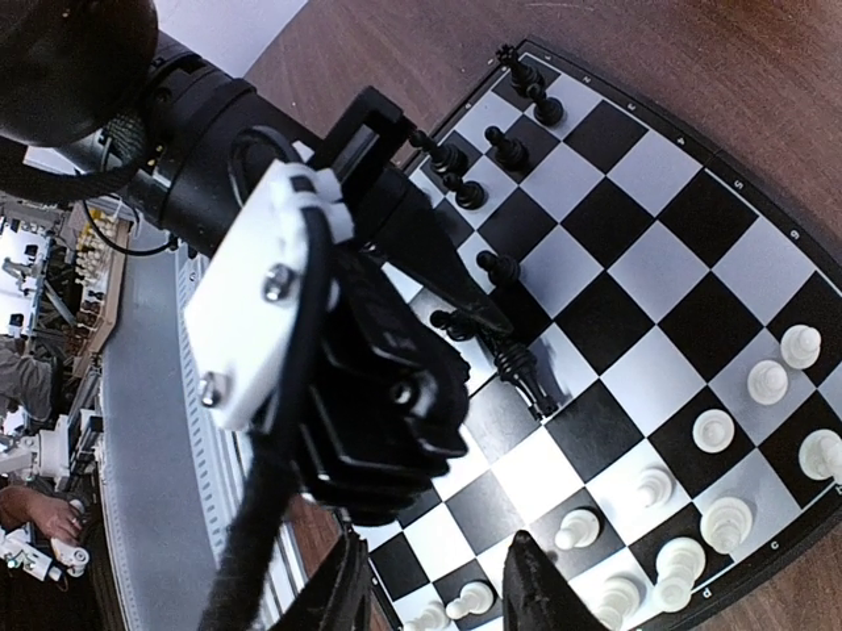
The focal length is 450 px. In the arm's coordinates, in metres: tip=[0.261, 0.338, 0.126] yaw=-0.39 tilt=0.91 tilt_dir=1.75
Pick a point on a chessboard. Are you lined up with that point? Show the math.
Chessboard: at (667, 275)
Going straight down, the gripper lands at: (435, 551)
Error right in the picture ≈ 0.051 m
Error up in the picture ≈ 0.087 m
Picture right, in the arm's axes = (cos(yaw), sin(yaw)) = (cos(-0.39), sin(-0.39)) = (0.925, -0.380)
Picture up, in the arm's axes = (-sin(yaw), cos(yaw)) = (0.380, 0.925)
Move = error right × picture right + error up × picture up = 0.051 × (0.925, -0.380) + 0.087 × (0.380, 0.925) = (0.080, 0.061) m
Goal = tip + move = (0.261, 0.338) + (0.080, 0.061) = (0.341, 0.399) m
Distance to move = √(0.080² + 0.061²) = 0.101 m
Lined up (within 0.02 m)? 0.101 ≥ 0.02, so no
